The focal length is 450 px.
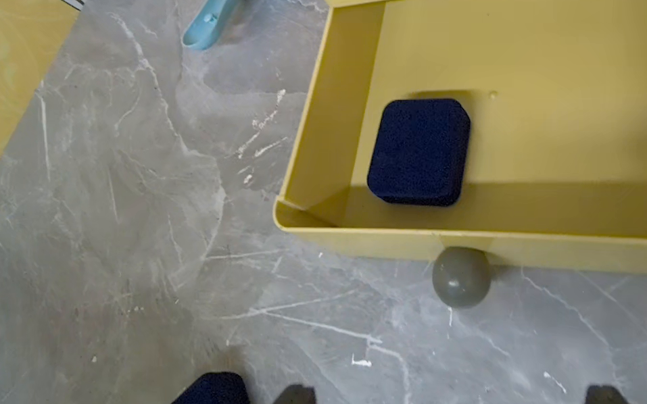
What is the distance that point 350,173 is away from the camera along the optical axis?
310 millimetres

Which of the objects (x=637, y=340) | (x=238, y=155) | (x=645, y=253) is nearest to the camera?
(x=645, y=253)

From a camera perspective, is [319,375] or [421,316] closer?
[421,316]

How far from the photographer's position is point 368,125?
317 millimetres

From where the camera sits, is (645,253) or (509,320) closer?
(645,253)

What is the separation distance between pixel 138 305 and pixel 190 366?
76 millimetres

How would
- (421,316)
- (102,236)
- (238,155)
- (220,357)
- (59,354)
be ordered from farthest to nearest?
(102,236) → (59,354) → (238,155) → (220,357) → (421,316)

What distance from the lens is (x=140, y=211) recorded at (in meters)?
0.431

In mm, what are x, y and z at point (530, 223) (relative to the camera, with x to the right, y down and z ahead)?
(112, 12, 231)

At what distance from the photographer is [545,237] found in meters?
0.173

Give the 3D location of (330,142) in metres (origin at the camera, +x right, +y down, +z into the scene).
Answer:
(0.006, -0.035, 0.294)

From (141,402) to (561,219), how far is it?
29.0 cm

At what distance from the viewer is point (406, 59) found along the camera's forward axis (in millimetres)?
316

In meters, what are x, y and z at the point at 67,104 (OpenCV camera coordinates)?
(-0.262, -0.102, 0.566)

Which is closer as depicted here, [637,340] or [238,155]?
[637,340]

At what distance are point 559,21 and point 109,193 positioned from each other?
15.68 inches

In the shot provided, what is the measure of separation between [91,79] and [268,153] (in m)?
0.292

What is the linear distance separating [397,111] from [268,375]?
16.7 centimetres

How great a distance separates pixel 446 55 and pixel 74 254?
350 mm

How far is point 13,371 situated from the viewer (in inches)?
17.37

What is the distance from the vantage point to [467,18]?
0.296 m

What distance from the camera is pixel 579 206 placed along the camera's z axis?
0.218 metres

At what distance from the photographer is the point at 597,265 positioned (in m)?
0.194
